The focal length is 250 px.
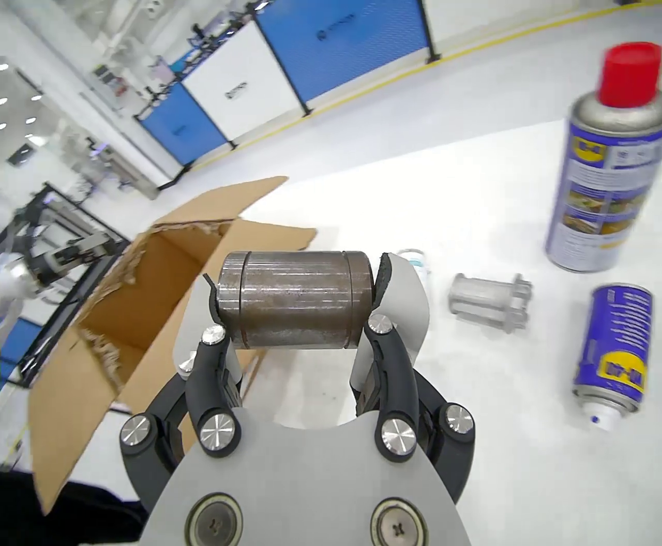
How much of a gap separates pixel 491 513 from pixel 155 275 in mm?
600

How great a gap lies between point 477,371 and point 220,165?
4021 millimetres

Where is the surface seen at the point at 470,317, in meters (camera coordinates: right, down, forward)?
(0.173, 0.055, 0.265)

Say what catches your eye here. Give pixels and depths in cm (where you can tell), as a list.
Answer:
- small blue can (613, 347)
- dull metal cylinder (294, 300): 10.7 cm
- tall red-capped spray can (604, 165)

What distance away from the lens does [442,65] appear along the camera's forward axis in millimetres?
2022

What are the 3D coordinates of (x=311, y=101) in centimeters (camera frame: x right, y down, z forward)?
(-2.6, -190.2, 279.3)

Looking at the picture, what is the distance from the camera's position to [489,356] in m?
0.24

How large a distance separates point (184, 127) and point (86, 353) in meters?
4.46

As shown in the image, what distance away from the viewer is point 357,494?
0.05m

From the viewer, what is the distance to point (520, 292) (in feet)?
0.71

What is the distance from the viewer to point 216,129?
11.883 feet

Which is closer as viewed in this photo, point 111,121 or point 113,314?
point 113,314

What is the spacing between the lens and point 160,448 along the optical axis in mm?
66

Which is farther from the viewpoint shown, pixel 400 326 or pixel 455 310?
pixel 455 310

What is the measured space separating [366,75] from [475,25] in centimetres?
99.9

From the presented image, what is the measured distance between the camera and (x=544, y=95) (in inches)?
48.83

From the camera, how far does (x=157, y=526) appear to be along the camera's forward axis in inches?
1.75

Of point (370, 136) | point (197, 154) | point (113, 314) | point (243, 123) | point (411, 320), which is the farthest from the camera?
point (197, 154)
